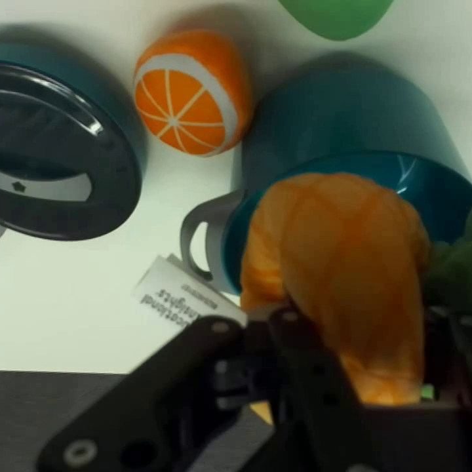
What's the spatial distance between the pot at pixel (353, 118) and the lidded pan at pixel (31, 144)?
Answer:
15.0 centimeters
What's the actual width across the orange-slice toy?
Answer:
5.0 centimeters
